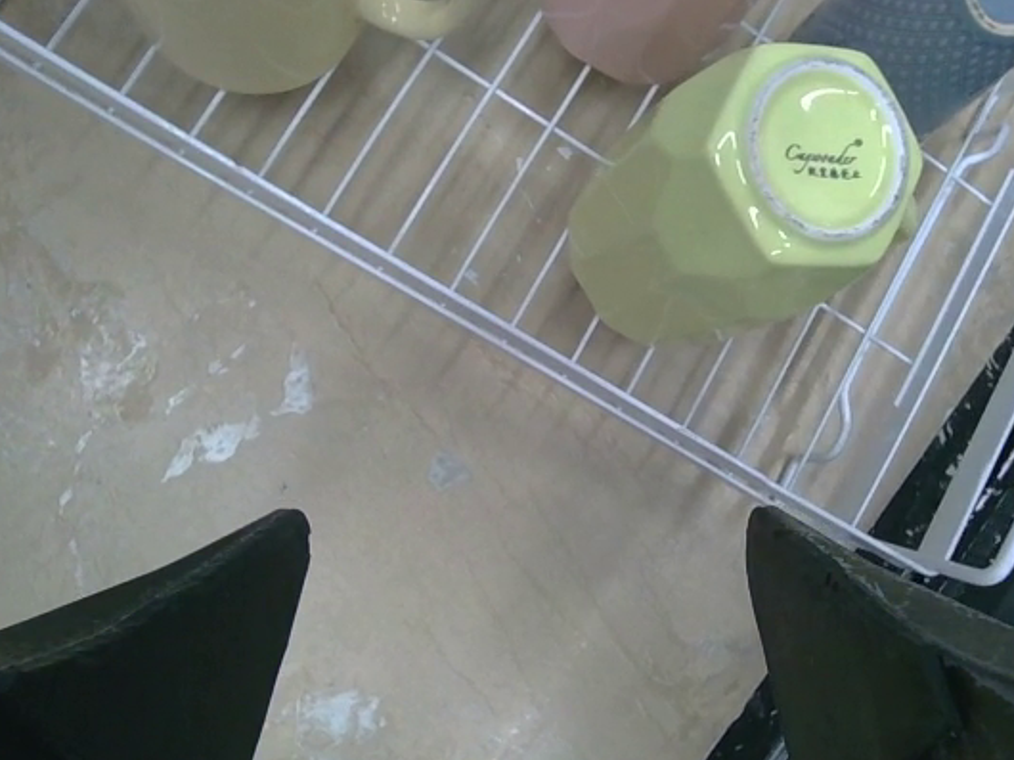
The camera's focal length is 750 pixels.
How much distance separates the camera from the cream-yellow mug @ (247, 14)?
[A] 472 millimetres
[B] 220 millimetres
Answer: B
please estimate depth for the lime green cup @ (762, 186)
[A] 185 millimetres
[B] 663 millimetres
[C] 283 millimetres
[D] 433 millimetres
Answer: A
The lime green cup @ (762, 186) — how wide is it in reality?
[A] 120 millimetres
[B] 70 millimetres
Answer: B
Tell me how far into the scene the rack sits, measured from the camera.
[A] 2934 millimetres
[B] 1406 millimetres
[C] 323 millimetres
[D] 674 millimetres
Answer: C
How far is the grey-blue cup @ (946, 10) from where the picture was taken?
[A] 166 millimetres
[B] 234 millimetres
Answer: B
